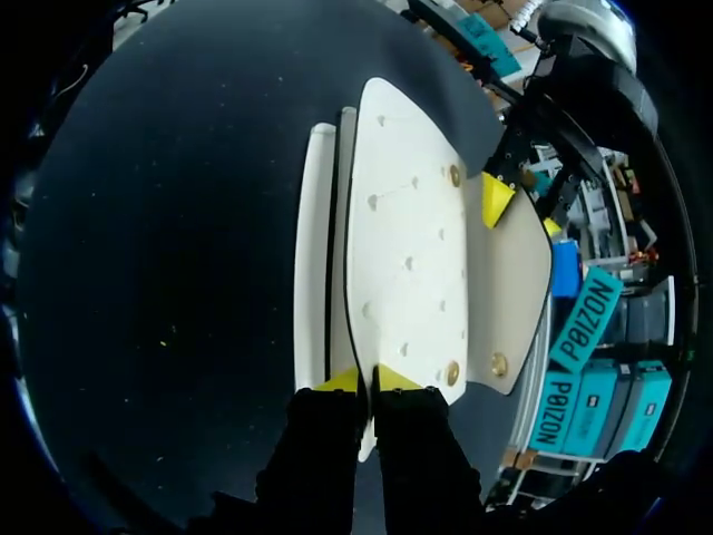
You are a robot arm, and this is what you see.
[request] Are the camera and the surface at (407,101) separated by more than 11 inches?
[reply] no
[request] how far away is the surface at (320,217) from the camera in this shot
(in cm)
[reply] It's roughly 14.1 centimeters from the lens.
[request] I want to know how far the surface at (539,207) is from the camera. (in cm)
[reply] 16.1 centimeters from the camera.
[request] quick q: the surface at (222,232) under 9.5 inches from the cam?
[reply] yes
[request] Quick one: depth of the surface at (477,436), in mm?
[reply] I'd estimate 265 millimeters.
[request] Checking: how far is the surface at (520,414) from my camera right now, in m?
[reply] Depth: 0.642 meters.
